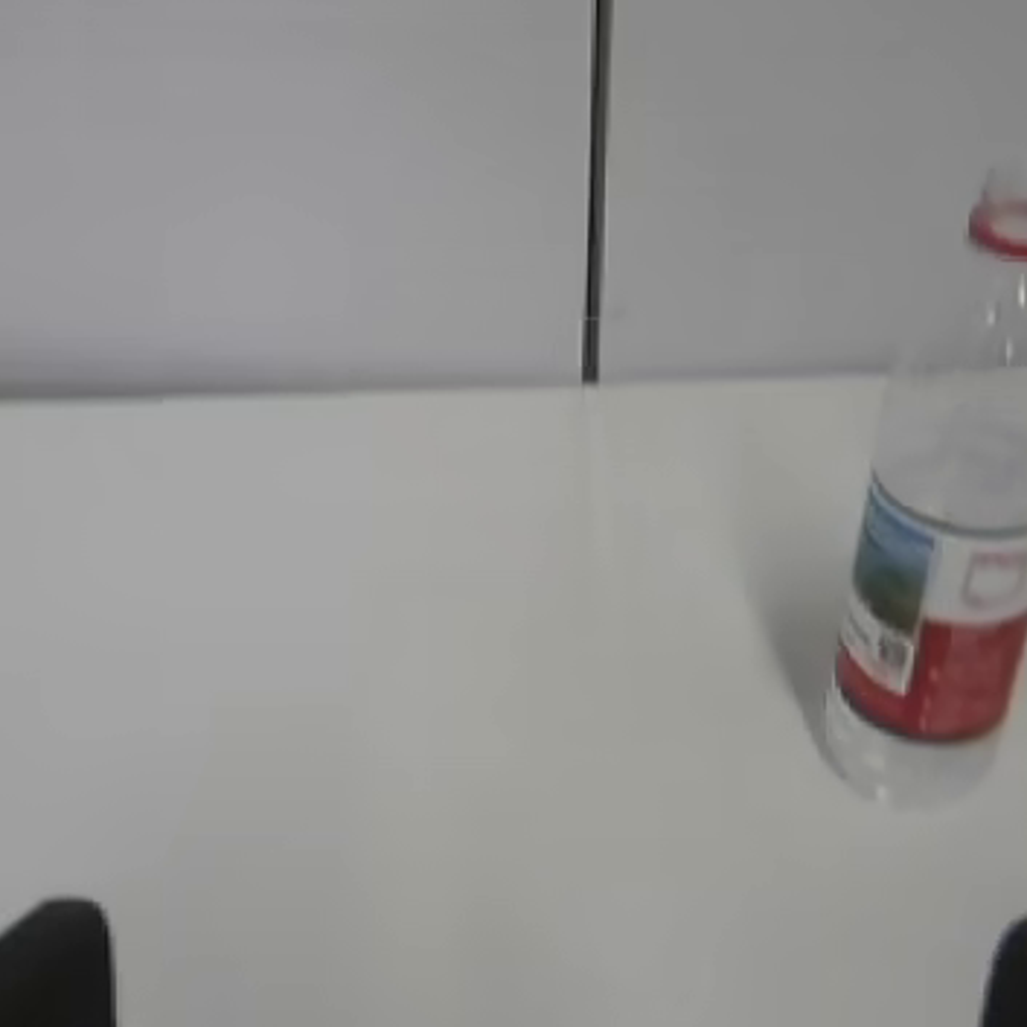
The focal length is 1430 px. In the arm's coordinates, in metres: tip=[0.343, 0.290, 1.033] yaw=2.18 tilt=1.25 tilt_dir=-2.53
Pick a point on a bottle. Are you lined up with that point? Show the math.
Bottle: pixel (949, 519)
Spot straight below the gripper: below the image
Offset right in the image ≈ 0.120 m
Offset up in the image ≈ 0.284 m
Image right, in the arm's axes = (cos(yaw), sin(yaw)) = (cos(2.18), sin(2.18)) = (-0.572, 0.820)
Image up, in the arm's axes = (-sin(yaw), cos(yaw)) = (-0.820, -0.572)
Move = offset right × image right + offset up × image up = 0.120 × (-0.572, 0.820) + 0.284 × (-0.820, -0.572) = (-0.302, -0.064) m
Target = tip + move = (0.343, 0.290) + (-0.302, -0.064) = (0.041, 0.226) m
Length of the move = √((-0.302)² + (-0.064)²) = 0.309 m
Lined up (within 0.02 m)? 0.309 ≥ 0.02, so no
